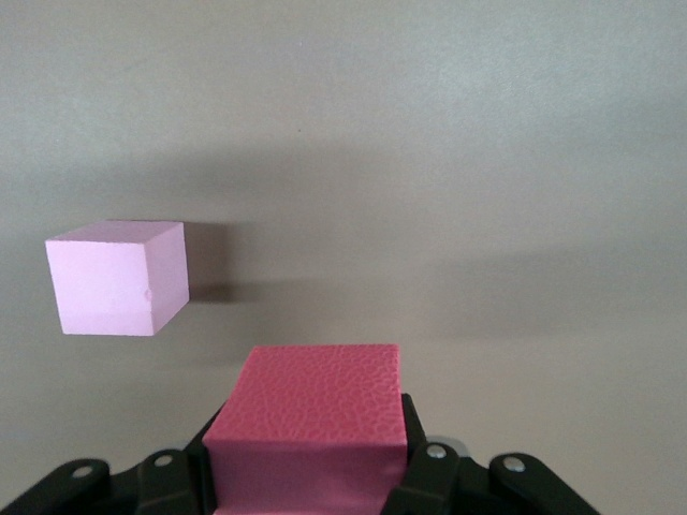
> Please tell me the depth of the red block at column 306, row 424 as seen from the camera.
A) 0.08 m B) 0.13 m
B
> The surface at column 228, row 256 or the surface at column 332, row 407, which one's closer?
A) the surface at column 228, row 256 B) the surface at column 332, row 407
B
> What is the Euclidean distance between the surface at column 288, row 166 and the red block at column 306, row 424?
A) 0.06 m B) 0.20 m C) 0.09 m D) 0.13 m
B
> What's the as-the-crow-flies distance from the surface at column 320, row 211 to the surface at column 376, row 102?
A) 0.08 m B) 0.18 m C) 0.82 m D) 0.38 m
A
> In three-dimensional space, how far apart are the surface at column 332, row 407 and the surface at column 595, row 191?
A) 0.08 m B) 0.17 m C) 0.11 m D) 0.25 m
D
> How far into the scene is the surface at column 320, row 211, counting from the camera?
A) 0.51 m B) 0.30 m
B
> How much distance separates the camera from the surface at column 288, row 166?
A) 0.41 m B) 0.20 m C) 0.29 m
C
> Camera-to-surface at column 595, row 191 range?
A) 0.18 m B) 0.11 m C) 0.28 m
C
